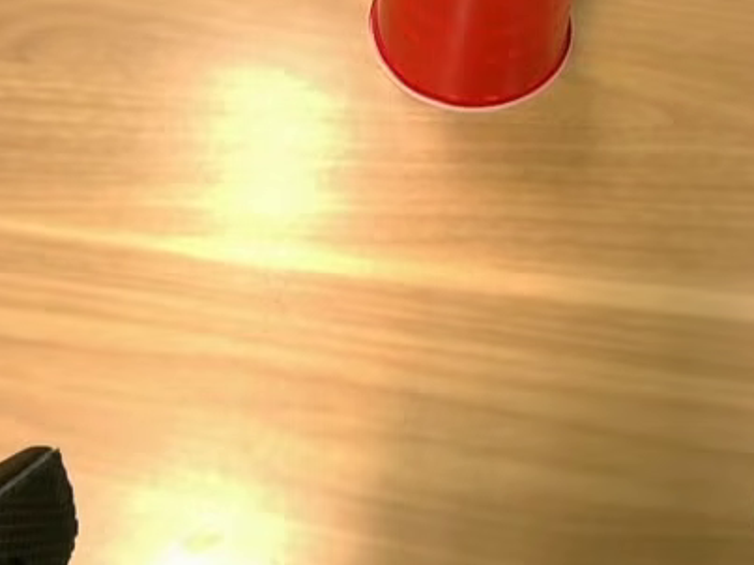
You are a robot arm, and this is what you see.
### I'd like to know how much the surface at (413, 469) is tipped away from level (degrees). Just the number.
0

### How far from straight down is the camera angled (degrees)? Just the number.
18

